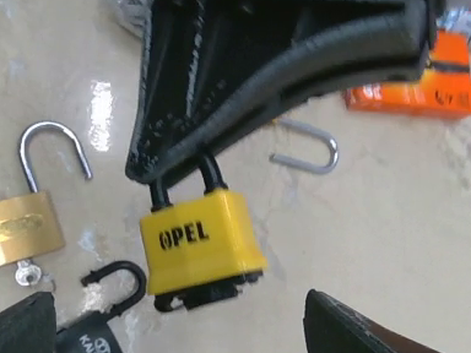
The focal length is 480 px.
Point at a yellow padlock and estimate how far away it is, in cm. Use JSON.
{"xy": [202, 251], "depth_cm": 18.7}
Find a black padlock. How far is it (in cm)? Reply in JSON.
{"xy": [88, 352], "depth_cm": 38.1}
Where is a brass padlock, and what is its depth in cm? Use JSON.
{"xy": [15, 229], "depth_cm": 38.4}
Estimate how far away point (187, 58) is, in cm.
18.9
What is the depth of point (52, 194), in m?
0.414
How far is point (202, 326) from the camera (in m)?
0.445
